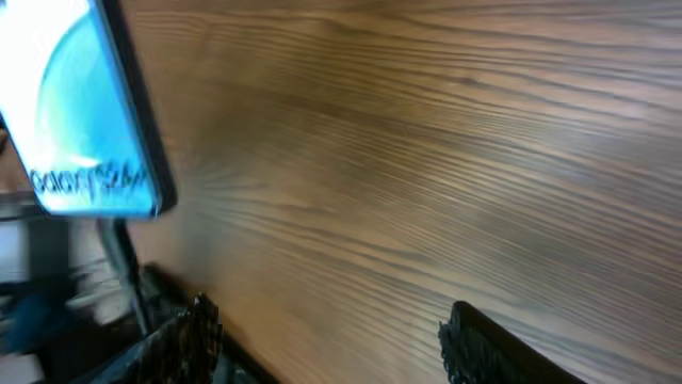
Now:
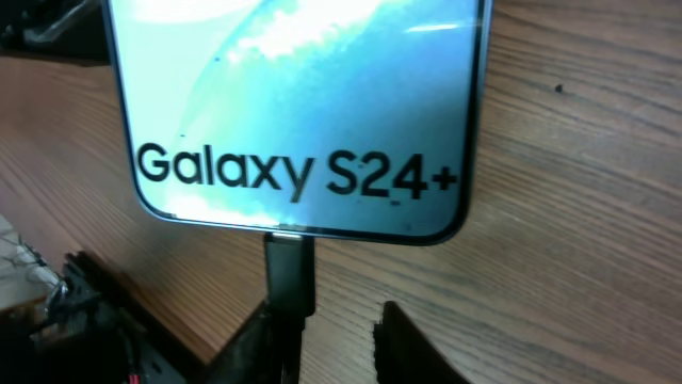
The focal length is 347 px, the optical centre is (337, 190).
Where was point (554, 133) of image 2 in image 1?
[471, 119]
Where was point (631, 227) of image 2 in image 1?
[542, 195]
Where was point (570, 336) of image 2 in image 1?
[506, 298]
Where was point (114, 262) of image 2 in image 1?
[170, 267]
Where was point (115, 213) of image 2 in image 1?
[167, 227]
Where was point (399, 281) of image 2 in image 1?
[368, 261]
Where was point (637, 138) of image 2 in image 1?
[537, 114]
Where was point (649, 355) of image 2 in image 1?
[570, 309]
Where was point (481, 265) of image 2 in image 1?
[428, 241]
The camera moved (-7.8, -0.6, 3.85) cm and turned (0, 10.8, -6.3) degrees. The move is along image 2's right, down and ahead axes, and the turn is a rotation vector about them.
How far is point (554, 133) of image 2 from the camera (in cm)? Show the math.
Match in image 1: (471, 119)
Lens distortion: small
Without the rotation = (471, 119) rotated by (0, -10.8, 6.3) degrees = (407, 134)
Disparity in x = 407 - 554 = -147 px
Pixels from centre = 407 - 337 = 70 px
Depth = (focal length × move right - pixels from centre × move ahead) / disparity = (347 × (-7.8) - 70 × 3.85) / (-147) = (-2706.6 - 269.5) / (-147) = -2976.1 / (-147) = 20.2 cm
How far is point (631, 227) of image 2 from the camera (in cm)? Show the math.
Match in image 1: (542, 195)
Lens distortion: small
Without the rotation = (542, 195) rotated by (0, -10.8, 6.3) degrees = (460, 212)
Disparity in x = 460 - 631 = -171 px
Pixels from centre = 460 - 337 = 123 px
Depth = (focal length × move right - pixels from centre × move ahead) / disparity = (347 × (-7.8) - 123 × 3.85) / (-171) = (-2706.6 - 473.55) / (-171) = -3180.15 / (-171) = 18.6 cm
